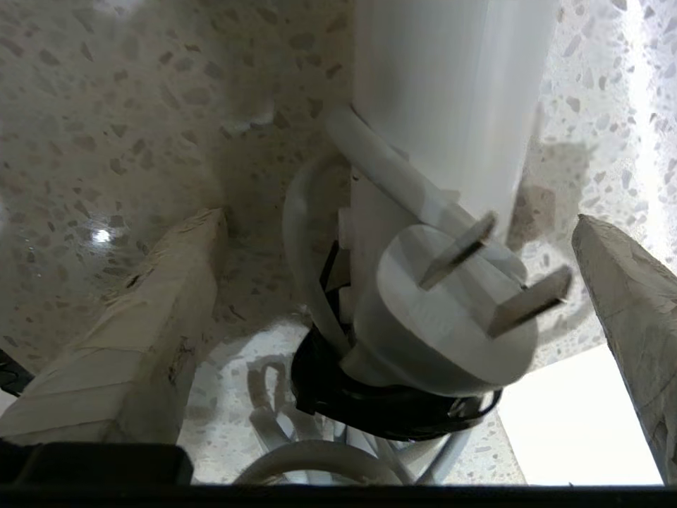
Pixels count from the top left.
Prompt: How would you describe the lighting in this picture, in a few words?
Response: Uneven, with shadows and bright glare

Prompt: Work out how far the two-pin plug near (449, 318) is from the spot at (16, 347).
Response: My estimate is 14.8 centimetres.

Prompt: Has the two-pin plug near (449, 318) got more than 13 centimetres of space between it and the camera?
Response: no

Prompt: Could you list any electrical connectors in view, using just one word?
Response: Plug

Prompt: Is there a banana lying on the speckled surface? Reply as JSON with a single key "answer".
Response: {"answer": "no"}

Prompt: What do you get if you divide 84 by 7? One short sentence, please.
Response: 84 divided by 7 is 12.

